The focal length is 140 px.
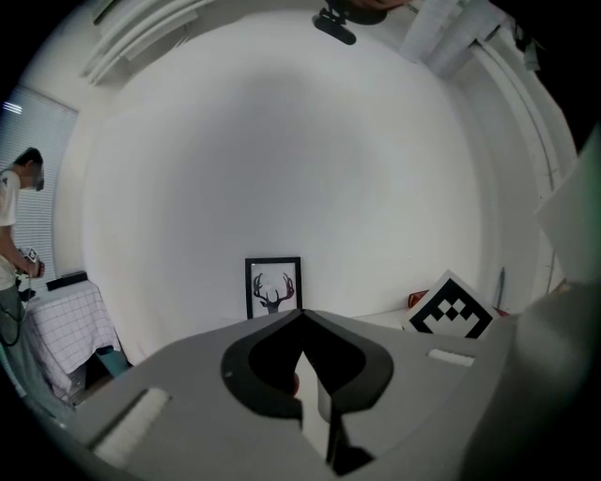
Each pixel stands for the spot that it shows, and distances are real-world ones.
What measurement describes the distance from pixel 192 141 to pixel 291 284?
1.944ft

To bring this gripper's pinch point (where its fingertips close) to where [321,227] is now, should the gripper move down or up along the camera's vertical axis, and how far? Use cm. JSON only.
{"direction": "up", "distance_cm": 8.6}

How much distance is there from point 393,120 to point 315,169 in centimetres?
35.9

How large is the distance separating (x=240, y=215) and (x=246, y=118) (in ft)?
1.081

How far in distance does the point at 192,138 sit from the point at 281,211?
1.474 feet

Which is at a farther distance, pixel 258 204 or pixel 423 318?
pixel 258 204

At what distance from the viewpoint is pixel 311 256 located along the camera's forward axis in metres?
0.377

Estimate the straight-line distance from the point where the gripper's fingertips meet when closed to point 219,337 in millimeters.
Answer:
72

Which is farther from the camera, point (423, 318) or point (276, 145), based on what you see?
point (276, 145)

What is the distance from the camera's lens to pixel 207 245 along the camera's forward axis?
38.3cm

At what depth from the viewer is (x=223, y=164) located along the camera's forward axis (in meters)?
0.373

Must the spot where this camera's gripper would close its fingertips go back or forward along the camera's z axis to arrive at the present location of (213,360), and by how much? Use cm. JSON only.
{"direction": "back", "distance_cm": 6.9}

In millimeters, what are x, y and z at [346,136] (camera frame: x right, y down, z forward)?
(139, -311, 360)

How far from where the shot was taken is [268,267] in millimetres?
368

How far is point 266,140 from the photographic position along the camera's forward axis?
36.6cm

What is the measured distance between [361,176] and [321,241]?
0.221m

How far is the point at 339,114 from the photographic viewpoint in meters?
0.355

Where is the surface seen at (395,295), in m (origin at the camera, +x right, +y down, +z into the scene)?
(0.296, 0.174, 0.377)

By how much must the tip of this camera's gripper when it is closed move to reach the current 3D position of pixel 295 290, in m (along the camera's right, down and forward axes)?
(-0.022, 0.080, 0.247)

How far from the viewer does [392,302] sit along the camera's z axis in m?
0.377

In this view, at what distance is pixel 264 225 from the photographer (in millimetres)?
377

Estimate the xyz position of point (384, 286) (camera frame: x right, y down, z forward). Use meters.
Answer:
(0.251, 0.138, 0.377)

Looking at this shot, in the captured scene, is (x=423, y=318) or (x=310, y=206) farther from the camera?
(x=310, y=206)

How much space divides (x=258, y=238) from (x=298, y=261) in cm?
12.5

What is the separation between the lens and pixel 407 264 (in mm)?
374
